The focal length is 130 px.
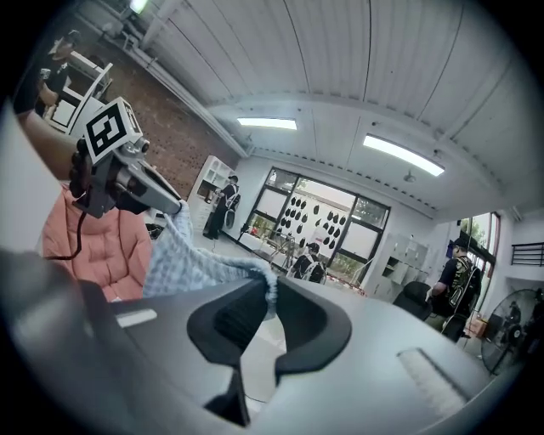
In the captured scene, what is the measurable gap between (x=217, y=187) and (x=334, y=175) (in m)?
3.296

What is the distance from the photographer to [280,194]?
3848 millimetres

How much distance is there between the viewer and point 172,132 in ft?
6.765

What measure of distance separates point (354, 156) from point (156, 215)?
4645mm

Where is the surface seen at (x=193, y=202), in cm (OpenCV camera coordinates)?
(-210.7, -25.5, 296.3)

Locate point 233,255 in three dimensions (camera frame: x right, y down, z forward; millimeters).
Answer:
(-951, 973, 2744)

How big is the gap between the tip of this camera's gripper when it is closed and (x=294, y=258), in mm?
3253

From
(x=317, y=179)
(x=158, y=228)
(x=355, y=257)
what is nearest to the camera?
(x=158, y=228)

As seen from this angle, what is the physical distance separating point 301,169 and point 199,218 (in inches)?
122.51

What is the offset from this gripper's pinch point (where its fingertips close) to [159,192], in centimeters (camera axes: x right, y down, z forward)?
(-16.7, -8.3, 4.6)

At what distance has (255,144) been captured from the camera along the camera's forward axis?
3774mm

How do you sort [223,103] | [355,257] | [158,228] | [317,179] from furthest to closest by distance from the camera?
[317,179] > [355,257] > [223,103] > [158,228]

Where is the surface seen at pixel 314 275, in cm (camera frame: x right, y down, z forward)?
(53.5, 87.2, 161.8)

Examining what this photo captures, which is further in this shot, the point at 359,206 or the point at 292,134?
the point at 359,206

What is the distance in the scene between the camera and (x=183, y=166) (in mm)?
2637

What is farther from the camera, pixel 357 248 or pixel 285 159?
pixel 285 159

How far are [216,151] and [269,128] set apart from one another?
1.709 metres

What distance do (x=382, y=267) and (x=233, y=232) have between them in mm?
3965

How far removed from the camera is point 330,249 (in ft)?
10.160

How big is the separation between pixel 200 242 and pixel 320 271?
7.977ft

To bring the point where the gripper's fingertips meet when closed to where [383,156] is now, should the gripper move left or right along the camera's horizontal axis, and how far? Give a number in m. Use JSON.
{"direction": "right", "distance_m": 1.992}

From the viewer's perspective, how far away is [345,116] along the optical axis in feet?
4.989

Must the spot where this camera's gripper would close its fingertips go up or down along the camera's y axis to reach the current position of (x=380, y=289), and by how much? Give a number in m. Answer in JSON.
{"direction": "down", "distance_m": 1.495}

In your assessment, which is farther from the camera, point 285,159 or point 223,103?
point 285,159

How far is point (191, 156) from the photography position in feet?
8.952

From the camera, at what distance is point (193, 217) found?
9.358ft

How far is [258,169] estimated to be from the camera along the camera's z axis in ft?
13.147
